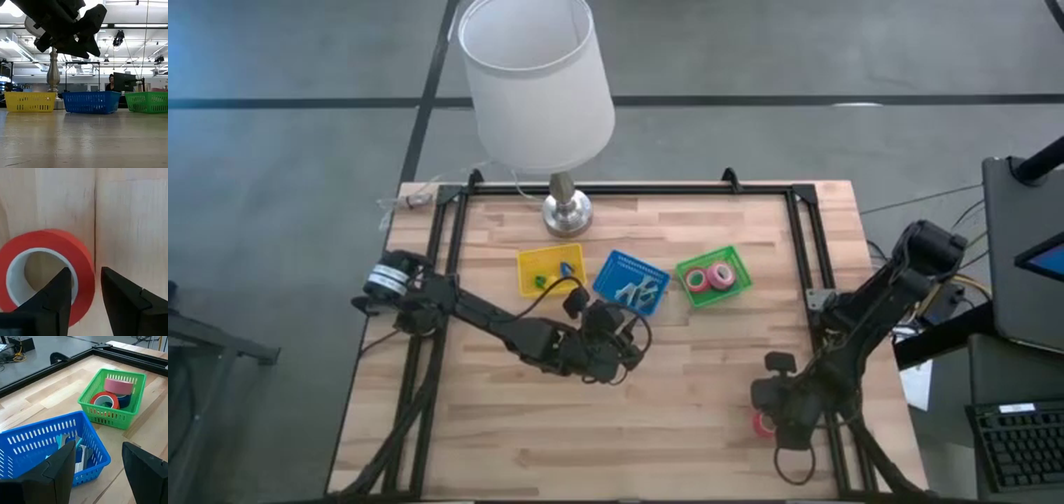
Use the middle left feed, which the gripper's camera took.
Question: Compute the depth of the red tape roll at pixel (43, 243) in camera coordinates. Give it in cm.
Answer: 9.7 cm

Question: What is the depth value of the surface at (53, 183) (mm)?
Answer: 115 mm

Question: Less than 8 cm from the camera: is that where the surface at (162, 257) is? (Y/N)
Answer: N

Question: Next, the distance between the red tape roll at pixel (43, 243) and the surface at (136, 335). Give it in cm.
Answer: 6.3 cm

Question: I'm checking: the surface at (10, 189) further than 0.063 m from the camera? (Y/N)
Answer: Y

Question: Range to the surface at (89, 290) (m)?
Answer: 0.100 m

